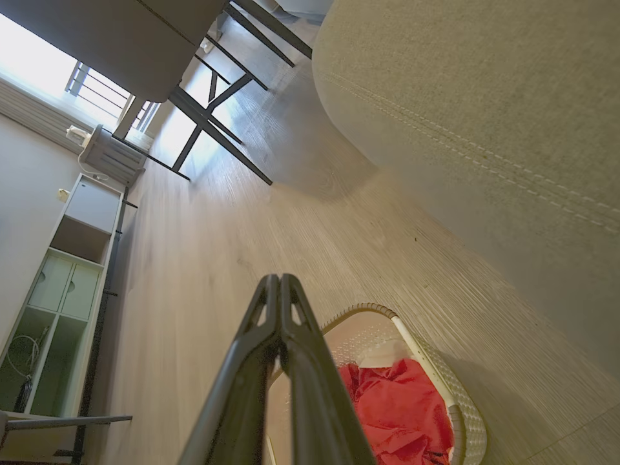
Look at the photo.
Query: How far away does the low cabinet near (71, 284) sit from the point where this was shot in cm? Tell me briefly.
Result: Seen from the camera, the low cabinet near (71, 284) lies at a depth of 164.1 centimeters.
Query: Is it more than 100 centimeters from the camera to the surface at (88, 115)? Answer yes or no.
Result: Yes.
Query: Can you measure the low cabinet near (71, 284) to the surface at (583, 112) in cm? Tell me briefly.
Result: The estimated distance from the surface at (583, 112) to the low cabinet near (71, 284) is 212.2 centimeters.
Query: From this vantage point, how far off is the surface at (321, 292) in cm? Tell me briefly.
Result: In camera coordinates, the surface at (321, 292) has a depth of 71.5 centimeters.
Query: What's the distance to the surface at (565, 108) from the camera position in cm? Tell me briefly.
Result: The z-distance from the camera to the surface at (565, 108) is 16.6 centimeters.
